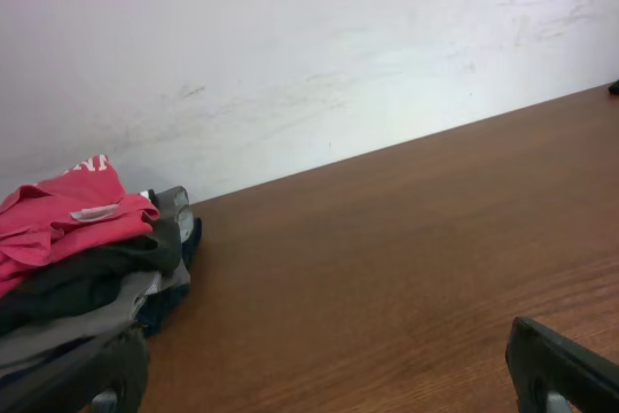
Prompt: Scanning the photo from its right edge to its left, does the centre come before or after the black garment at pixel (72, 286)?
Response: before

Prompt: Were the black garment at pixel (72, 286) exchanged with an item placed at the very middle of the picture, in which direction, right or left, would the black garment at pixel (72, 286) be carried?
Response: right

